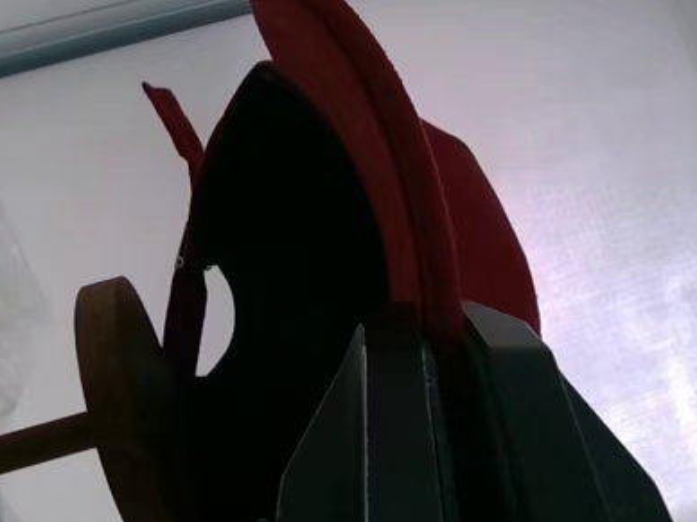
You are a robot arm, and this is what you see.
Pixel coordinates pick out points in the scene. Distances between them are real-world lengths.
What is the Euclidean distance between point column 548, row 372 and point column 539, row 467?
around 1.4 cm
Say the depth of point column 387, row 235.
around 10.1 cm
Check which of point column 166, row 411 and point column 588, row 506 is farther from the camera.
point column 166, row 411
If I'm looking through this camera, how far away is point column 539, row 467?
around 6.5 cm
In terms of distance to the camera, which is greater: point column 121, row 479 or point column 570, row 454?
point column 121, row 479
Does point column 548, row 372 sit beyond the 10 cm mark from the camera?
no
